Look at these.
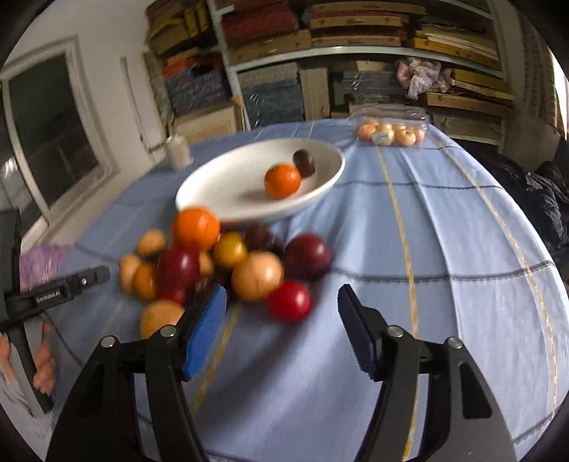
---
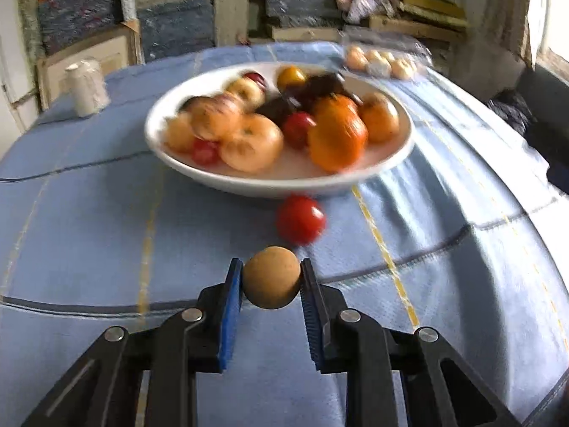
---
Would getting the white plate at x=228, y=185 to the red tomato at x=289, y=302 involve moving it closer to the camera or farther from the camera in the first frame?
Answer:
Closer.
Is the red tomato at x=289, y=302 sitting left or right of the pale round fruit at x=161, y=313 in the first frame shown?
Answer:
Right.
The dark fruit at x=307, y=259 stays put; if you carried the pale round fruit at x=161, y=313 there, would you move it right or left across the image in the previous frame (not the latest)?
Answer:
Right.
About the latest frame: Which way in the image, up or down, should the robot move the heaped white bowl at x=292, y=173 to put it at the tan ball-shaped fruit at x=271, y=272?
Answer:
Down.
